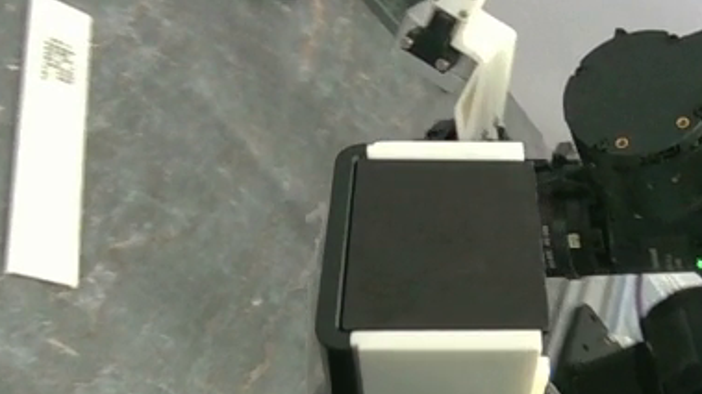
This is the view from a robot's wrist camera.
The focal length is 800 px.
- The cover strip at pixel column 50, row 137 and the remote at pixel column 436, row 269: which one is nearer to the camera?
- I'd say the remote.
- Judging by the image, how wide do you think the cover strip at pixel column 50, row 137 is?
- Around 3.0 cm across.
